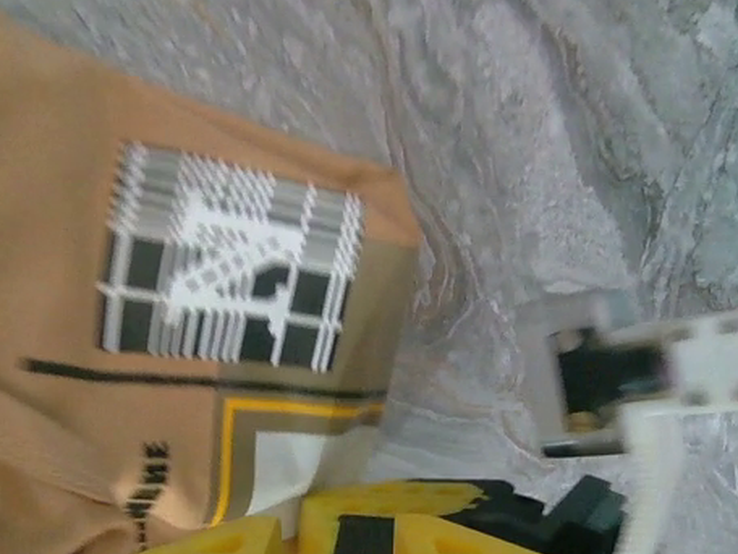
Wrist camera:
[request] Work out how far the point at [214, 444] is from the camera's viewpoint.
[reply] That's 178 millimetres.
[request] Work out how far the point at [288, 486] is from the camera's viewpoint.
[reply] That's 196 millimetres.
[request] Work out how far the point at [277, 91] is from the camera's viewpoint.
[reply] That's 209 millimetres.
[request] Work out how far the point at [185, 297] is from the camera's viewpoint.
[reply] That's 174 millimetres.
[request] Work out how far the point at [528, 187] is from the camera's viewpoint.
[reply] That's 287 millimetres.
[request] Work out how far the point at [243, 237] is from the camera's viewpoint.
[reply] That's 182 millimetres.
